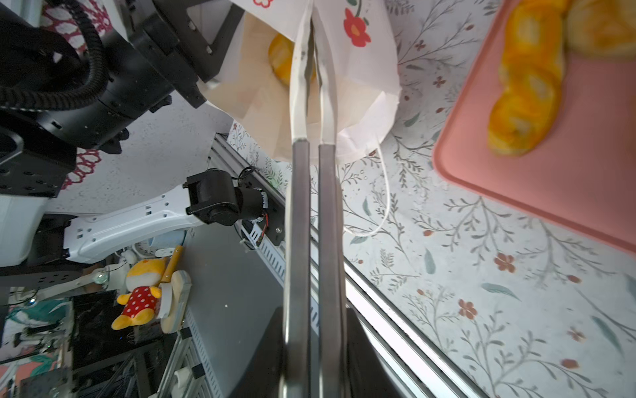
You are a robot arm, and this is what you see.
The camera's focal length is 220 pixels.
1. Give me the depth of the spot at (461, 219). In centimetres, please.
26.1 centimetres
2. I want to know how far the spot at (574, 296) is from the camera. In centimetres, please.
20.2 centimetres
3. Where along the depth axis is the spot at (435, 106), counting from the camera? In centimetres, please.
29.1 centimetres
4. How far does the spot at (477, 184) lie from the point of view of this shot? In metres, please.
0.253 metres
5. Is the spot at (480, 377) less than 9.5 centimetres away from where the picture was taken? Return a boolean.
false
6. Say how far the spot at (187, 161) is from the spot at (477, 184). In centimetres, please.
70.3 centimetres
